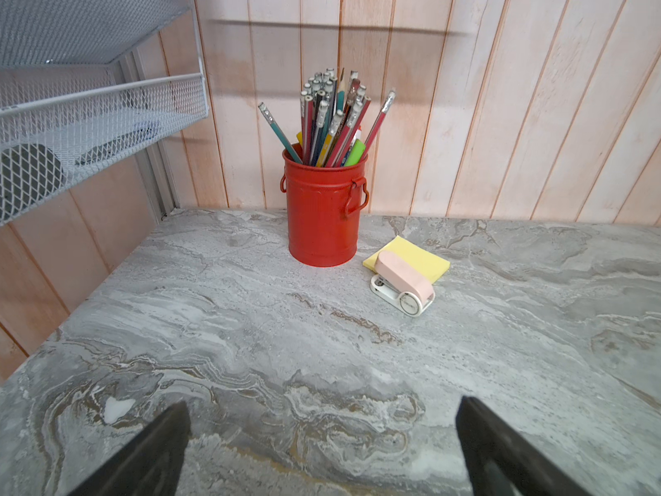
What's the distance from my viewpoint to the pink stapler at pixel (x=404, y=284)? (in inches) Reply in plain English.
I'd estimate 10.7 inches.

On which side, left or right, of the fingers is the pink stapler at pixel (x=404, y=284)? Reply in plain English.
Right, that's it.

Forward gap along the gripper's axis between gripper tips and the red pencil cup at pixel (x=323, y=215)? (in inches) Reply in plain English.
8.6 inches in the pointing direction.

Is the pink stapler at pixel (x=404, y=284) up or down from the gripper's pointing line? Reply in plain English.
Go down.

